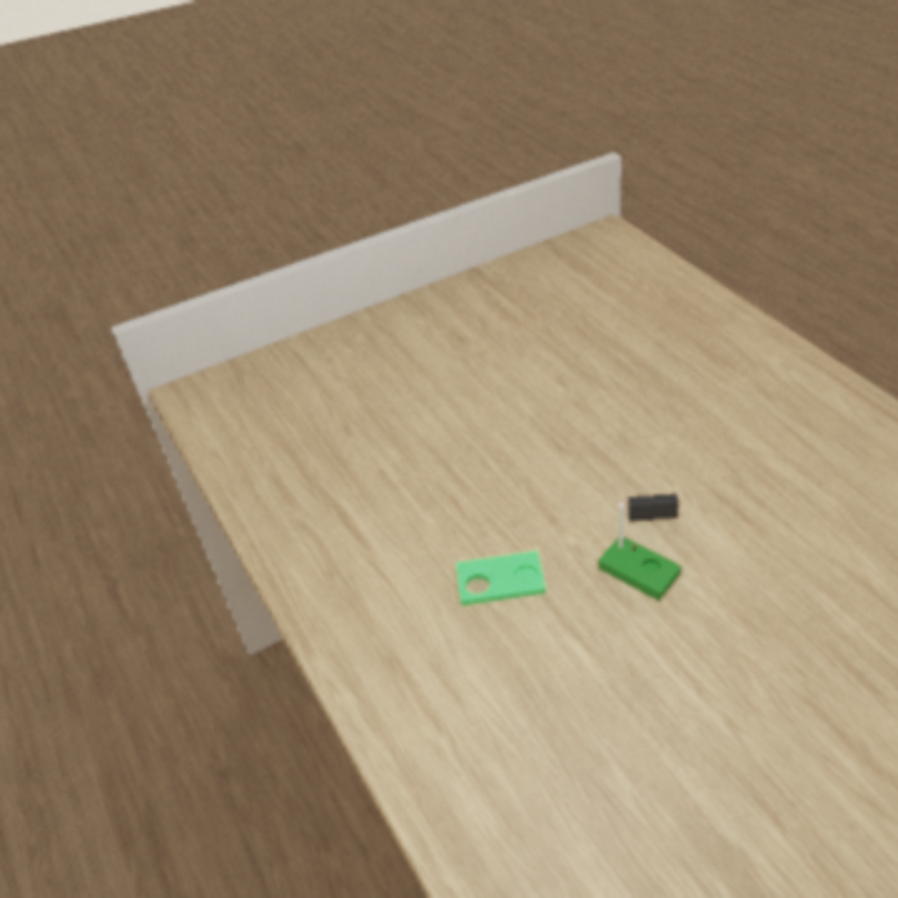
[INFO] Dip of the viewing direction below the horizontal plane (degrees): 42°
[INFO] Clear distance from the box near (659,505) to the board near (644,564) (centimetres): 3 centimeters
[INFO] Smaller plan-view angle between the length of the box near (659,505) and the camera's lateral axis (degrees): 0°
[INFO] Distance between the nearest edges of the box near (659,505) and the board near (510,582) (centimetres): 12 centimeters
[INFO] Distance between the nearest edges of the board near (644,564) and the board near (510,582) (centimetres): 6 centimeters
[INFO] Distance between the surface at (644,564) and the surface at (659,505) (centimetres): 8 centimeters
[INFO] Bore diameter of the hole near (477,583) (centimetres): 3 centimeters
